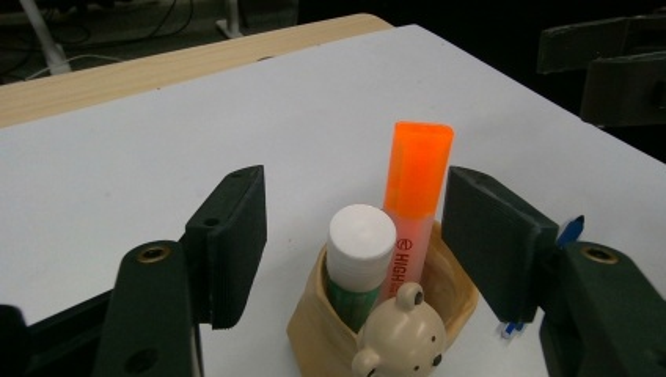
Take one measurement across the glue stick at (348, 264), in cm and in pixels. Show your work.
True size ≈ 2.3 cm
Endpoints: (326, 259), (385, 274)
Size in pixels = sqrt((385 - 326)^2 + (274 - 259)^2) = 61 px
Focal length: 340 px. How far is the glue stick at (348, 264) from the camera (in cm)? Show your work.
Depth = focal length * true size / size in pixels = 340 * 2.3 / 61 = 12.8 cm
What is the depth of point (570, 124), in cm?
40.0
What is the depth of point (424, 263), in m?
0.180
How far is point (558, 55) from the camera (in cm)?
18.5
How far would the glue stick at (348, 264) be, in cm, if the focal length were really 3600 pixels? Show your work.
Depth = focal length * true size / size in pixels = 3600 * 2.3 / 61 = 135.7 cm
